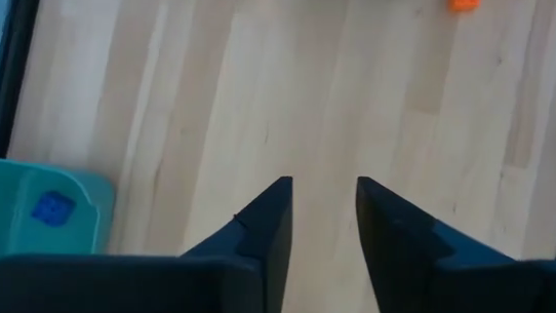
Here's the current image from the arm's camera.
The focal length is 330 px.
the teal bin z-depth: 388 mm.
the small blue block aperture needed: 38 mm.
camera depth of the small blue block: 387 mm.
